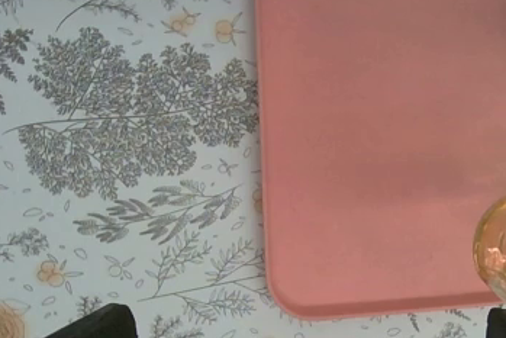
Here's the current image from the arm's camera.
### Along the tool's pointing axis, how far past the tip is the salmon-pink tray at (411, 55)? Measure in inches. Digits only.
11.3

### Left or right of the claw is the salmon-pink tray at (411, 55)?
right

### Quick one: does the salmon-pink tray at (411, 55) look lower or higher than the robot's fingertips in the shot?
higher

